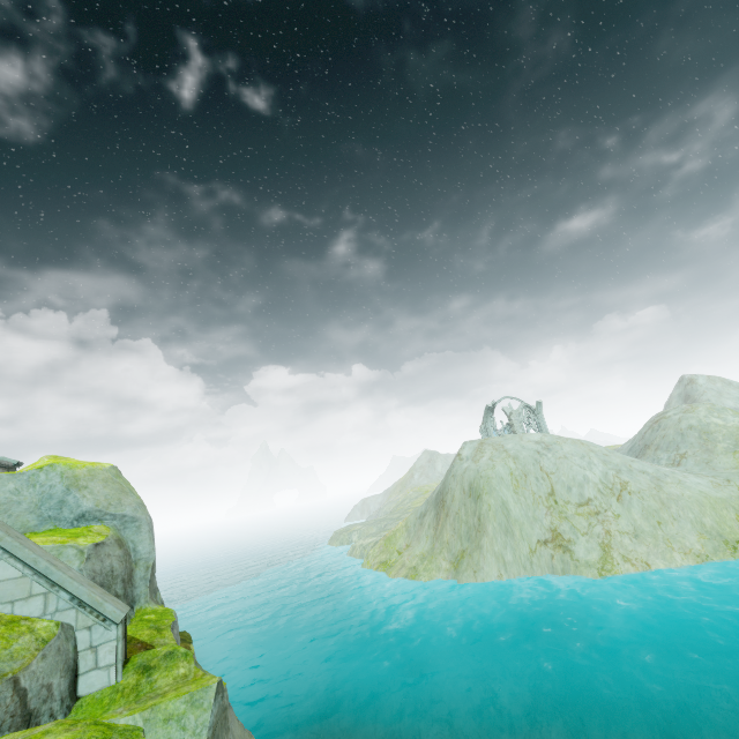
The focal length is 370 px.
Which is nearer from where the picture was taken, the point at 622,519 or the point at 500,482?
the point at 622,519

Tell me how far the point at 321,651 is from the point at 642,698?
17.2m

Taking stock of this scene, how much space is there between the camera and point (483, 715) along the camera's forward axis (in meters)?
16.6

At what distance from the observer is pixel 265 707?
19.8 m

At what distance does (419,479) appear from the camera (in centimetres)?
7688

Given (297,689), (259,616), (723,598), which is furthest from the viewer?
(259,616)

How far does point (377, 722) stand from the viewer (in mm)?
18141

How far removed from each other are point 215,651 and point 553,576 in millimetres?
24338

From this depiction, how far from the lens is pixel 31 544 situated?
756cm

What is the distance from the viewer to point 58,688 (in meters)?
6.36

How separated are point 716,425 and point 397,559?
85.2 ft

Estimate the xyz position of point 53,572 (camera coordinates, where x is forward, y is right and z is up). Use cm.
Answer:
(720, -615, -395)

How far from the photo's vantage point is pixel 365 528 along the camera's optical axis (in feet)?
167

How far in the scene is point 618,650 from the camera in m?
16.7

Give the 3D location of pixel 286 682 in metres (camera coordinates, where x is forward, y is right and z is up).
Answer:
(21.33, -4.77, -18.10)

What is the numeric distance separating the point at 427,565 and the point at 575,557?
10.1 metres

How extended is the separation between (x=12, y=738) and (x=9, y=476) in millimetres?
7555

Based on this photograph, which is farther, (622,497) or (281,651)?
(281,651)

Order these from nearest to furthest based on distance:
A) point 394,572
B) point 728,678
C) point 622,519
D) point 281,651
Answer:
point 728,678
point 622,519
point 281,651
point 394,572

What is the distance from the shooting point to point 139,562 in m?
11.3

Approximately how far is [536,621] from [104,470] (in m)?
22.9

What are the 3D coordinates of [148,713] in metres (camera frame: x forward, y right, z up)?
(6.27, -3.75, -5.83)

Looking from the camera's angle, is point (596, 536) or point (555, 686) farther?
point (596, 536)
